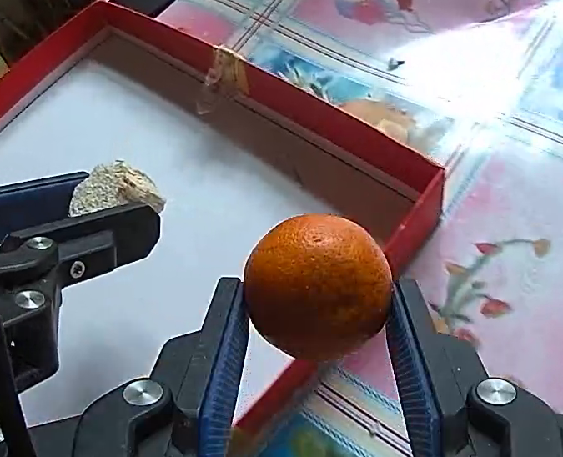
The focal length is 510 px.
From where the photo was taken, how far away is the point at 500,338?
0.167 meters

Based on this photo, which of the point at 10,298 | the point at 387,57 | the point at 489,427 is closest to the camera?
the point at 489,427

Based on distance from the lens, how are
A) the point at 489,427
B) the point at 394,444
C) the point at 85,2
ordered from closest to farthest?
the point at 489,427, the point at 394,444, the point at 85,2

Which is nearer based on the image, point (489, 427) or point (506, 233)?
point (489, 427)

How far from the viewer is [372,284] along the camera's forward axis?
4.40 inches

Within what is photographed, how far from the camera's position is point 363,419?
16.5 cm

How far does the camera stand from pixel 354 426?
0.165 meters

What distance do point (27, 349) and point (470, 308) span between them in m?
0.145

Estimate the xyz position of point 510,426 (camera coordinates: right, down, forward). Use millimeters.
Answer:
(35, 32, 70)

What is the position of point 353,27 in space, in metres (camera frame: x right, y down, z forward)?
(0.041, -0.114, 0.277)

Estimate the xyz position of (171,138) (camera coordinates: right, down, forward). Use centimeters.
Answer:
(-5.6, -4.5, 25.5)

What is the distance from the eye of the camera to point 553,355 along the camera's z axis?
0.516ft

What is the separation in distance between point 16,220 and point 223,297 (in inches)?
3.56

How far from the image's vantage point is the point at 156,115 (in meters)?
0.267

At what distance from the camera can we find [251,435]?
0.159m

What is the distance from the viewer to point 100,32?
1.040 feet

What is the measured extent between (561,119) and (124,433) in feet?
0.721

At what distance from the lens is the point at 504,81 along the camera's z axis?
232 millimetres

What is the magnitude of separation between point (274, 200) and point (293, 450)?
0.341 feet

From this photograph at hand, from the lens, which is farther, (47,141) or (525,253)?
(47,141)

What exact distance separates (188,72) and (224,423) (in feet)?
0.757
